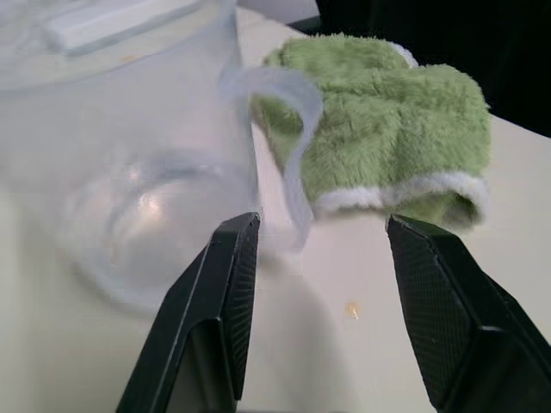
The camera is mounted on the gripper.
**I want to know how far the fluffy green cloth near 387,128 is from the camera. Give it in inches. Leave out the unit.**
7.2

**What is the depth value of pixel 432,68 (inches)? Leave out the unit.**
8.4

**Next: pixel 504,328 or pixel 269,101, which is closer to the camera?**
pixel 504,328

